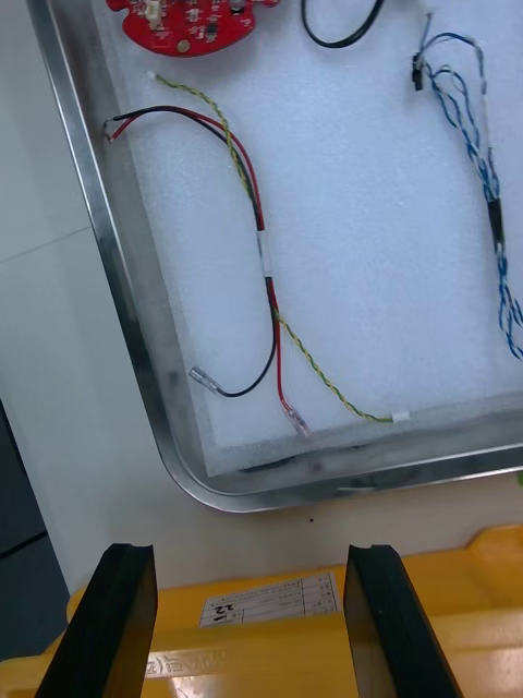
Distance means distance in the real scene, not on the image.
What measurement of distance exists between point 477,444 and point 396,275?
86 millimetres

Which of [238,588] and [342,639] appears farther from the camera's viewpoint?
[238,588]

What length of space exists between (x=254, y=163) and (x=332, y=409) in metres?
0.129

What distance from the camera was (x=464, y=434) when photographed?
0.198 m

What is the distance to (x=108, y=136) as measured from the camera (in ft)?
0.702

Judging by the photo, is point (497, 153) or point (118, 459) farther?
point (118, 459)

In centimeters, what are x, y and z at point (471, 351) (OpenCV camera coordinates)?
(10.4, 0.1, 20.4)

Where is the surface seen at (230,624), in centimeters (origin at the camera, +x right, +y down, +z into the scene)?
(-1.1, 13.6, 21.0)

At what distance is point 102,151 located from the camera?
207 millimetres

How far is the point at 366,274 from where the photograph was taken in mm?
209

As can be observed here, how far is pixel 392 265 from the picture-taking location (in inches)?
8.10

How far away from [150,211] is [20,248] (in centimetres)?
8.9

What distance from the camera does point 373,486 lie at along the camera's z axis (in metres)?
0.197

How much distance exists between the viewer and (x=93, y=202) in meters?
0.204

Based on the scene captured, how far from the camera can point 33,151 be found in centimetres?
24.2

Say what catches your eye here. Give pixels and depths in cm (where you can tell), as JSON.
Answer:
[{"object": "white label", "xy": [272, 601], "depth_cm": 21.8}, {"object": "metal tray", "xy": [121, 296], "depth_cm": 20.9}, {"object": "yellow bin", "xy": [435, 622]}]

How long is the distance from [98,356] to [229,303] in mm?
88

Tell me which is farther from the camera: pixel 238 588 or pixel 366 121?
pixel 238 588
